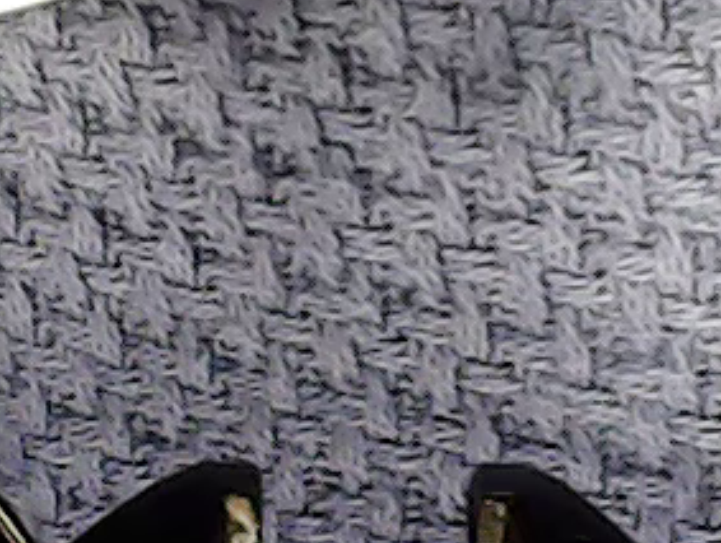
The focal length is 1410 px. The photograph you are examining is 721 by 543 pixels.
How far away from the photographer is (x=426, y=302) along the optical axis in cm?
13.3

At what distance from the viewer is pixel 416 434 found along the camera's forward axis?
0.14 metres

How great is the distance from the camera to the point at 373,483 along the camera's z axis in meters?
0.14

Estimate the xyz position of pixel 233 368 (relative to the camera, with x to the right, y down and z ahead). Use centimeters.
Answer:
(-1.3, 1.0, 14.4)

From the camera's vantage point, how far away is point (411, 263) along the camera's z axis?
132 millimetres

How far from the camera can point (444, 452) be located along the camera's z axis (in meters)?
0.14

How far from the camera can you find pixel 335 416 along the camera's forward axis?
0.464ft

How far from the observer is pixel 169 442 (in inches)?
5.91

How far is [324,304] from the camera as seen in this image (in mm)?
137

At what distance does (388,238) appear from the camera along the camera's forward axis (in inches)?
5.20
